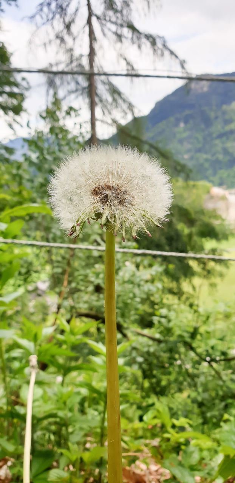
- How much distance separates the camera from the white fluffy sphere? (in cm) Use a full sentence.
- Judging by eye, the white fluffy sphere is 14.0 centimetres from the camera.
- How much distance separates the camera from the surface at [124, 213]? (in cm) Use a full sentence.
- Judging by eye, the surface at [124, 213] is 14.1 centimetres from the camera.
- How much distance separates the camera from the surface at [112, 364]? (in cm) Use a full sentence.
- Judging by eye, the surface at [112, 364] is 13.3 centimetres from the camera.
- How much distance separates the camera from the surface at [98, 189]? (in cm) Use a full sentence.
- Judging by eye, the surface at [98, 189] is 14.2 centimetres from the camera.
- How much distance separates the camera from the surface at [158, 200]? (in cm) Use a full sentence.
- Judging by eye, the surface at [158, 200] is 15.1 centimetres from the camera.
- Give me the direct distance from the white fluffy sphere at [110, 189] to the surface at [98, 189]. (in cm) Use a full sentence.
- The surface at [98, 189] lies at a distance from the white fluffy sphere at [110, 189] of about 0.5 centimetres.
